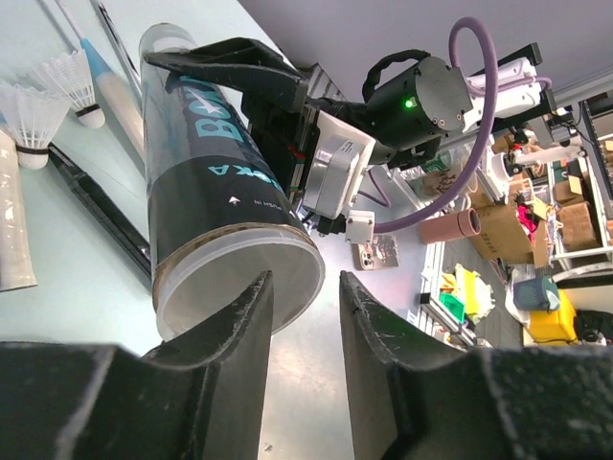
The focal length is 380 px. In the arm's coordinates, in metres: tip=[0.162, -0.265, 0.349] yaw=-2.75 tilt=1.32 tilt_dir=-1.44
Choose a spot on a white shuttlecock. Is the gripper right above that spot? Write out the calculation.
White shuttlecock: at (34, 114)
Spot straight below the gripper: (303, 277)
Gap right in the image: about -0.079 m
Gap up in the image: about 0.201 m
Image right, in the arm's axes = (cos(yaw), sin(yaw)) = (cos(-2.75), sin(-2.75)) = (-0.924, -0.382)
Image up, in the arm's axes = (-sin(yaw), cos(yaw)) = (0.382, -0.924)
Move = gap right * image right + gap up * image up = -0.079 * (-0.924, -0.382) + 0.201 * (0.382, -0.924) = (0.150, -0.156) m
New position = tip + move = (0.162, -0.265) + (0.150, -0.156) = (0.312, -0.421) m
Distance to move = sqrt(0.150^2 + (-0.156)^2) = 0.216 m
Lined up (within 0.02 m)? 0.216 >= 0.02, so no
